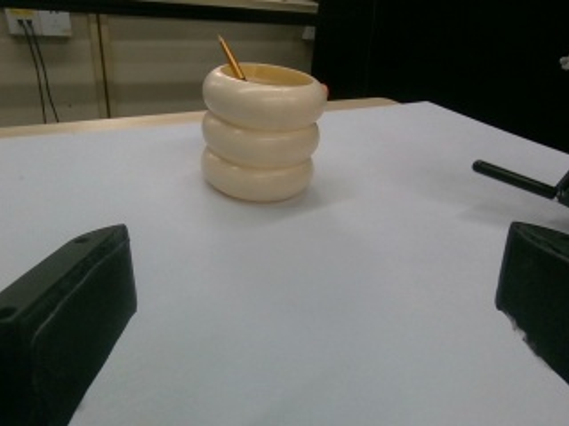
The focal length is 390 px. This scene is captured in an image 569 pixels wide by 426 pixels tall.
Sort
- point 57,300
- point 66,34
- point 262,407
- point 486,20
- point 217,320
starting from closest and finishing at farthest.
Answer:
1. point 57,300
2. point 262,407
3. point 217,320
4. point 486,20
5. point 66,34

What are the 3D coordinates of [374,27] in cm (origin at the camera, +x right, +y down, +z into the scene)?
(33.6, -69.7, 144.5)

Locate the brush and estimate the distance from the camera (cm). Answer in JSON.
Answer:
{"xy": [518, 180], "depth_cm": 35.2}

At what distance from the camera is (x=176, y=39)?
1.471m

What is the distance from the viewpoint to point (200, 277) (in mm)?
245

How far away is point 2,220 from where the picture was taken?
0.268 meters

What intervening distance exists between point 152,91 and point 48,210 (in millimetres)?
1362

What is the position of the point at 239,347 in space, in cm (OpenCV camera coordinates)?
(-2.4, 7.1, 20.4)

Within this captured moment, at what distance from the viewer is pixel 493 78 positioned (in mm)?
1051

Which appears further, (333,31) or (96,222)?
(333,31)

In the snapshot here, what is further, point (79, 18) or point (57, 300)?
point (79, 18)

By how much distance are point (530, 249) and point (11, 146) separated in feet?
1.404

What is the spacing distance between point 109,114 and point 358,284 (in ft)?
4.801

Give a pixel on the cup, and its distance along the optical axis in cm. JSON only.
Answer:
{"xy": [260, 134], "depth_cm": 29.8}

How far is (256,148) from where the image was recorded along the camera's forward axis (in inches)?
11.82

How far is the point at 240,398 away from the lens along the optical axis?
0.179 meters

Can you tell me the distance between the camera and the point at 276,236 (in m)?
0.294

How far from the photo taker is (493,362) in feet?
0.713

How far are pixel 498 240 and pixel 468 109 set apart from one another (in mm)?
946
